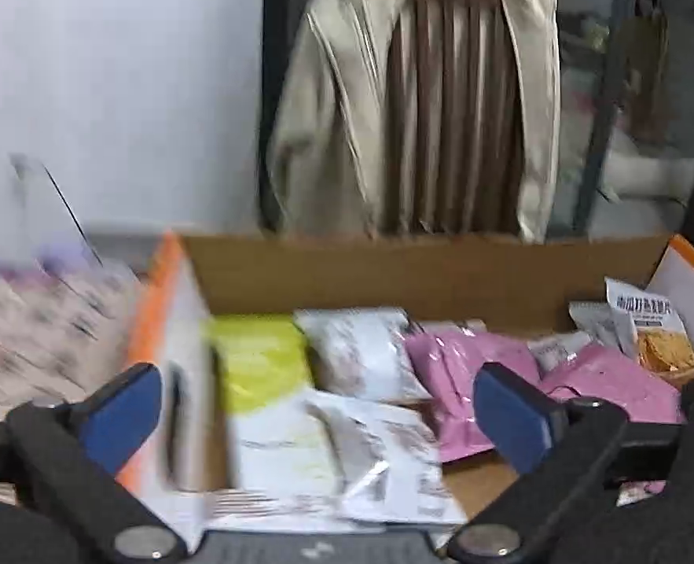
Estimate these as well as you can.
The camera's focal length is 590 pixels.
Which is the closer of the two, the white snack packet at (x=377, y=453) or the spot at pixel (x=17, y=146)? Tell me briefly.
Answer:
The white snack packet at (x=377, y=453), by the look of it.
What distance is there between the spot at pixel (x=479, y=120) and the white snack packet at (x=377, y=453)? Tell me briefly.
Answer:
93.6 cm
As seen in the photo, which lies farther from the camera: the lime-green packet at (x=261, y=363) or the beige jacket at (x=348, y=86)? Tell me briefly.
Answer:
The beige jacket is more distant.
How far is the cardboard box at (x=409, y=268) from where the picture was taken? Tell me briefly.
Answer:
Around 33.8 cm.
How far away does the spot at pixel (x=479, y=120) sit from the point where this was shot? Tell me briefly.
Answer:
That's 106.6 cm.
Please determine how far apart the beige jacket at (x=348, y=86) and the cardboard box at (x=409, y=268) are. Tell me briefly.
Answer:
approx 66.5 cm
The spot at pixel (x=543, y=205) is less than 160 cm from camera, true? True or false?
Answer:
True.
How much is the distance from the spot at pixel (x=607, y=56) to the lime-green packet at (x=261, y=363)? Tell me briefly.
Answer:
Approximately 182.9 cm.
